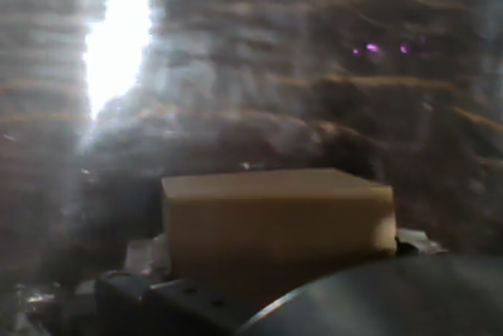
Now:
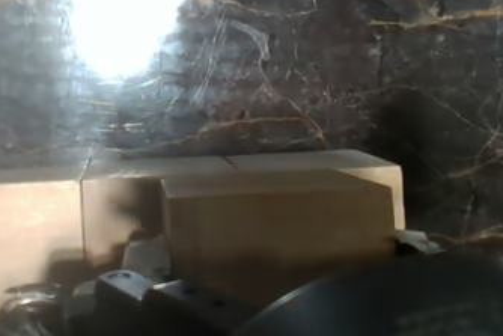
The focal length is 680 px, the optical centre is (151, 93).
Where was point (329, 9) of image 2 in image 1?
[440, 151]
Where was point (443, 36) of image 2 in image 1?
out of view
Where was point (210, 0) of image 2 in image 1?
[333, 133]
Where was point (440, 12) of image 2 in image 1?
out of view
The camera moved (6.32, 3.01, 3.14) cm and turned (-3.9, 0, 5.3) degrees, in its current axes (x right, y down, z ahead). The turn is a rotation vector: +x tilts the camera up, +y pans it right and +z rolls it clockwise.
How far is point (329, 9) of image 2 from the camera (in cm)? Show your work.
In image 1: (440, 151)
Lens distortion: small
Without the rotation = (440, 151) rotated by (3.9, 0, -5.3) degrees = (441, 78)
Shift in x = 441 − 329 = 112 px
Pixels from centre = 441 − 151 = 290 px
Depth = (focal length × move right − pixels from centre × move ahead) / shift = (680 × 6.32 − 290 × 3.14) / 112 = (4297.6 − 910.6) / 112 = 3387 / 112 = 30.2 cm
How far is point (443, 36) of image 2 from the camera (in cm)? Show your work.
In image 1: out of view, so can't triangulate
Estimated depth ≈ 30.8 cm
